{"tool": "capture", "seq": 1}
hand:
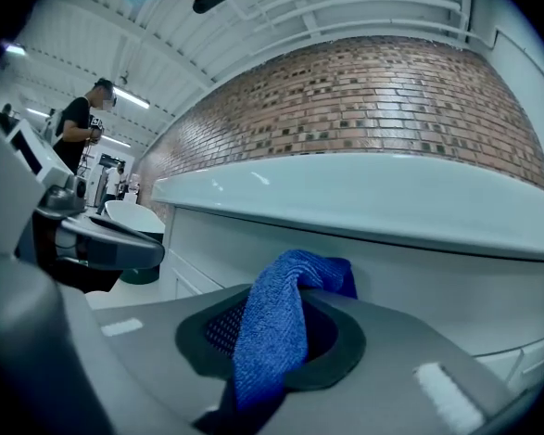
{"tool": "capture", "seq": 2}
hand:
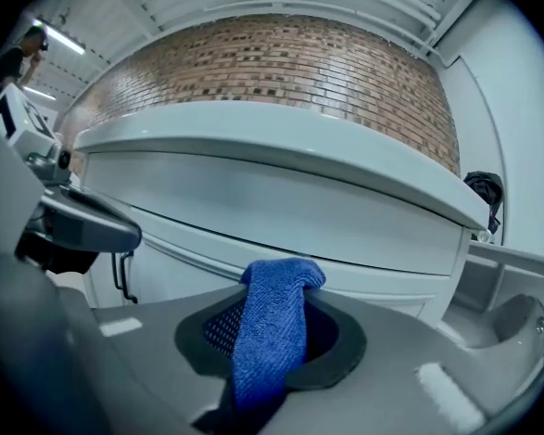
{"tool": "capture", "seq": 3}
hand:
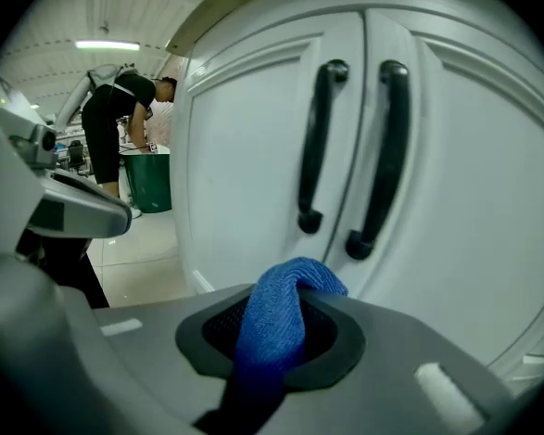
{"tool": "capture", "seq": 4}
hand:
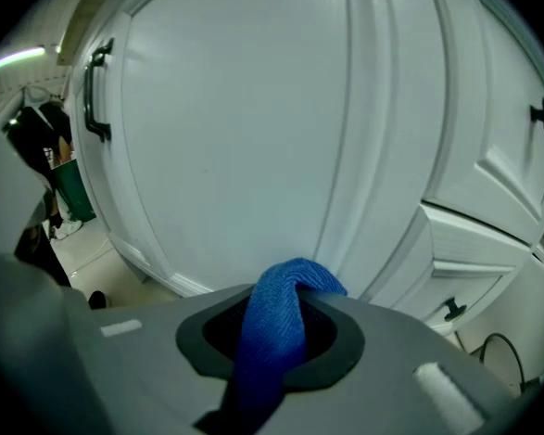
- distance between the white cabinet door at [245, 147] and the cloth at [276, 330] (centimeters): 10
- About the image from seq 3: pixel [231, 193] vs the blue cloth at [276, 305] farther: pixel [231, 193]
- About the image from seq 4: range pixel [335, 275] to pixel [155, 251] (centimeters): 23
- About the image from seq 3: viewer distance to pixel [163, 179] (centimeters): 102
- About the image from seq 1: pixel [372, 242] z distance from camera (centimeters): 10
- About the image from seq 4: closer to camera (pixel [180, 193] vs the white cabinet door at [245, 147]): white cabinet door at [245, 147]
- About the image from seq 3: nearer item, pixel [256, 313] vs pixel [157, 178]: pixel [256, 313]
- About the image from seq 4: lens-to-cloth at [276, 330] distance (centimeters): 6
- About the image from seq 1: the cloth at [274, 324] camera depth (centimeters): 6
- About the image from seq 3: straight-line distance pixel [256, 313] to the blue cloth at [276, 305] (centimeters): 1
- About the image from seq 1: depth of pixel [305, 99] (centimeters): 70
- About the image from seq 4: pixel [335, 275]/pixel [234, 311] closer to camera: pixel [234, 311]
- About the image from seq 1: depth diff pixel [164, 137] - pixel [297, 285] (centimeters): 239
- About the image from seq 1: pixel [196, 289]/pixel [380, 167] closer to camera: pixel [380, 167]
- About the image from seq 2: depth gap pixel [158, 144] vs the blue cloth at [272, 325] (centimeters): 9
